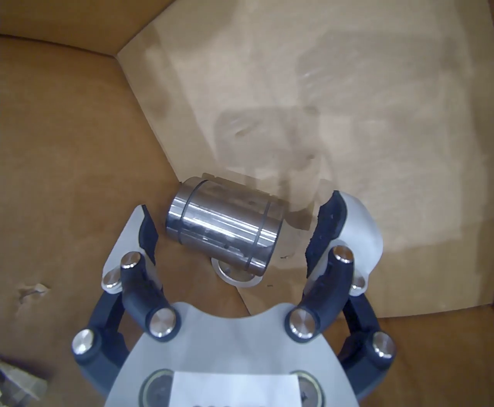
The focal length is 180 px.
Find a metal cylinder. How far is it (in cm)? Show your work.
Position in the image: (236, 225)
Endpoints: (172, 200), (276, 241)
Apparent size = √((276 − 172)² + (241 − 200)²) = 112 px
Actual size ≈ 6.7 cm
Distance = focal length × actual size / apparent size = 180 × 6.7 / 112 = 10.8 cm
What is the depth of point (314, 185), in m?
0.125
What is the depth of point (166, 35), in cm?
11.3
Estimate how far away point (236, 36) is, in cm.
10.2
